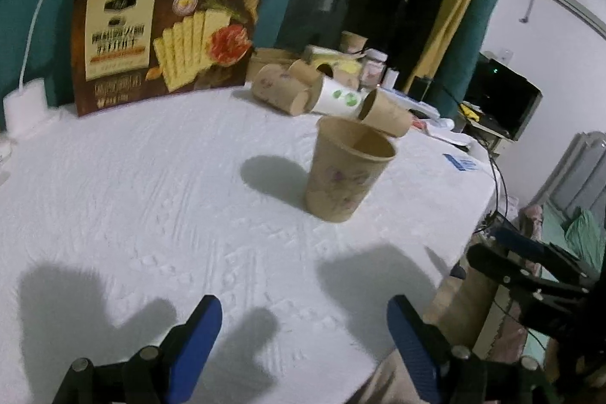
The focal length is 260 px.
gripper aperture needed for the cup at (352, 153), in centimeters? 5.7 cm wide.
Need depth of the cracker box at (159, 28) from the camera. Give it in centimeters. 27.5 cm.
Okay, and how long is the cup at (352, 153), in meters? 0.100 m.
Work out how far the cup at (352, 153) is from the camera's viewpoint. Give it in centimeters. It's 19.1 cm away.
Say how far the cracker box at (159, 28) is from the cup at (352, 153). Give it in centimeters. About 37.6 cm apart.
